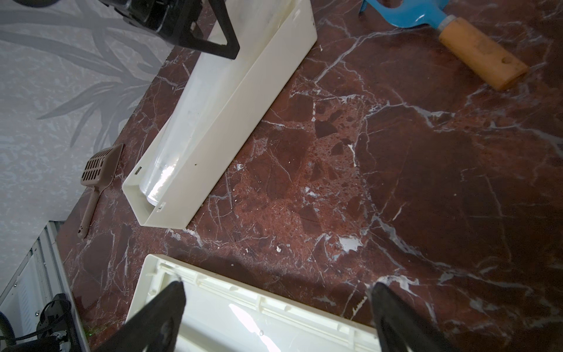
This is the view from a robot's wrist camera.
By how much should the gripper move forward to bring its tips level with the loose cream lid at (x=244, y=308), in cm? 7.3
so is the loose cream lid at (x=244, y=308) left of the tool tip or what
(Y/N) Y.
